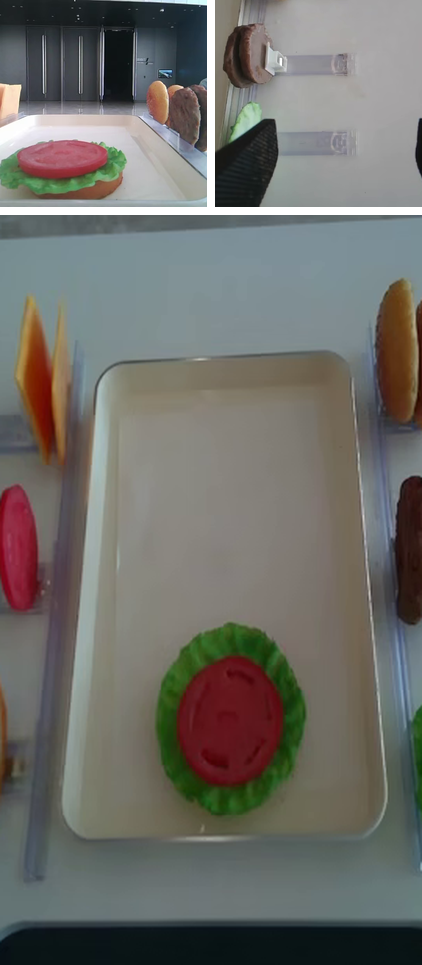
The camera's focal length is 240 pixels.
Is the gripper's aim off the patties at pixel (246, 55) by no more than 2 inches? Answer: no
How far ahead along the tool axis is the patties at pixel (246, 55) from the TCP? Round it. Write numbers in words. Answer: eight inches
